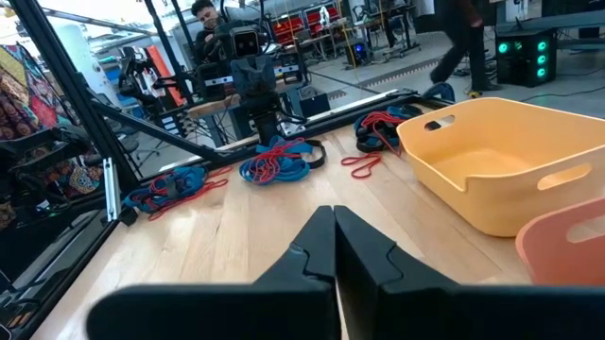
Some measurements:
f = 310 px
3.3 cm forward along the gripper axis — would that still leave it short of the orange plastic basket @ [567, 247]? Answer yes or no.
yes
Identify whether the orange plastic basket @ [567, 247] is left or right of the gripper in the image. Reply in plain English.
The lateral correction needed for the orange plastic basket @ [567, 247] is to the right.
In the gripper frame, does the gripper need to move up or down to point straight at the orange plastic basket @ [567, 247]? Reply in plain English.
In the gripper's frame, the vertical direction toward the orange plastic basket @ [567, 247] is down.
